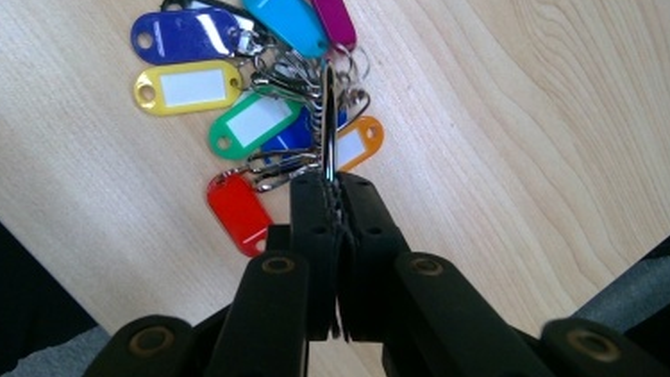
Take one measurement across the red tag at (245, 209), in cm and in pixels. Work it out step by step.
Physical size ≈ 2.0 cm
Opposite edges: (224, 224), (258, 201)
Size in pixels = √((258 - 224)² + (224 - 201)²) = 41 px
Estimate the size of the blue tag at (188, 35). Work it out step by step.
Physical size ≈ 4.6 cm
Opposite edges: (133, 40), (238, 31)
Size in pixels = √((238 - 133)² + (40 - 31)²) = 105 px
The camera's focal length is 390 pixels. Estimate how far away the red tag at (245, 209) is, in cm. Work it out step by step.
Distance from the camera = focal length · physical size / size in pixels = 390 · 2.0 / 41 = 19.0 cm
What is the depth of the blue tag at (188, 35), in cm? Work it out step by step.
Distance from the camera = focal length · physical size / size in pixels = 390 · 4.6 / 105 = 17.1 cm
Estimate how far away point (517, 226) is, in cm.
23.2
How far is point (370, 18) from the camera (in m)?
0.193
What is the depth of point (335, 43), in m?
0.183
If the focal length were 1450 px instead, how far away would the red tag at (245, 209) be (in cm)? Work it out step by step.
Distance from the camera = focal length · physical size / size in pixels = 1450 · 2.0 / 41 = 70.7 cm
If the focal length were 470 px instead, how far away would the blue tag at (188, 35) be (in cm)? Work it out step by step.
Distance from the camera = focal length · physical size / size in pixels = 470 · 4.6 / 105 = 20.6 cm
